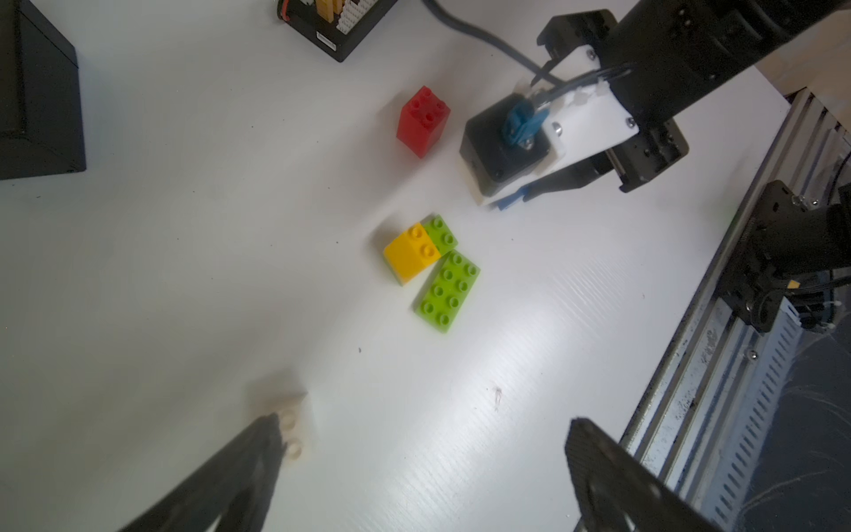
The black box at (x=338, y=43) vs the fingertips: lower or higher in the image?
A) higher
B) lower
A
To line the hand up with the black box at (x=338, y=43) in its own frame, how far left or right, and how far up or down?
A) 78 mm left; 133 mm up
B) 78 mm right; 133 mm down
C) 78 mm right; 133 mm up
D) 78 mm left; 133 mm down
A
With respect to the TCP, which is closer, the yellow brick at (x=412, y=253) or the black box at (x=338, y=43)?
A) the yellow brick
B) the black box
A
